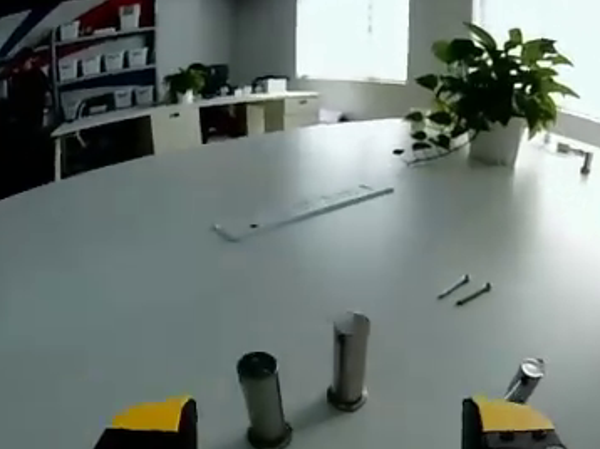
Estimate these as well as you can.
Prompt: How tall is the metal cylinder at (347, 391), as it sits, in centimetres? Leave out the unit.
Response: 6.4

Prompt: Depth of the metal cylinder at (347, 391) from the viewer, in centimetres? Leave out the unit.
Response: 19.8

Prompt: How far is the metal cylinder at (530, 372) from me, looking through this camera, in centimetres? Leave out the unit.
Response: 14.7

